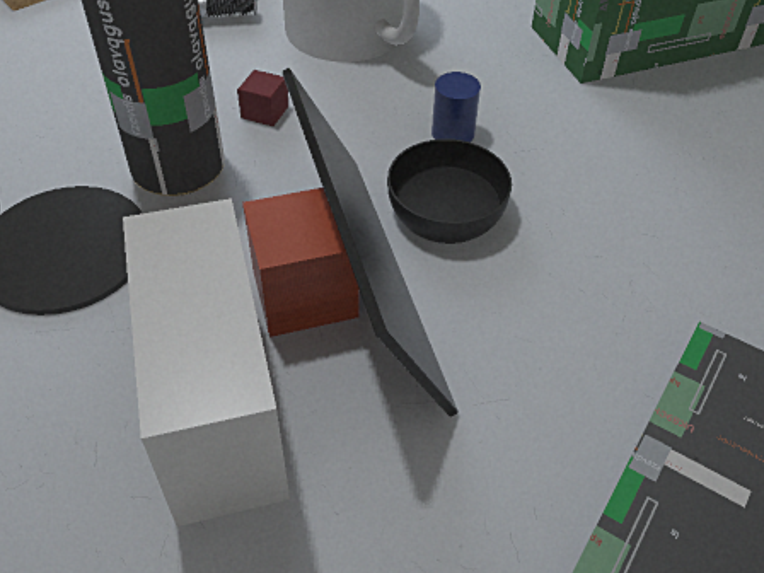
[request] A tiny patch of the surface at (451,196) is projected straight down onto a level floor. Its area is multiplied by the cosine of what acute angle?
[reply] 0°
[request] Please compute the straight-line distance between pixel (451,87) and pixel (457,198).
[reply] 2.6in
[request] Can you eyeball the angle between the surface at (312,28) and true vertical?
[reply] 0°
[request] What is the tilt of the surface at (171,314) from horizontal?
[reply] 0°
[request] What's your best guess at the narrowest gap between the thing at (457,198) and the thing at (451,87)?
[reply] 0.8in
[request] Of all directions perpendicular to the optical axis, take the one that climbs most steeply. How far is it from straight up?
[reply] 50°
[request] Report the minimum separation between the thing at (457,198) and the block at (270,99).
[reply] 3.5in
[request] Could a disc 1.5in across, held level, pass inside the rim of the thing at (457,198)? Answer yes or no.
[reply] Yes
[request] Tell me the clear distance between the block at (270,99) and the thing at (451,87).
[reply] 3.5in
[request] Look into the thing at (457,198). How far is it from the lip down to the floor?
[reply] 0.7in
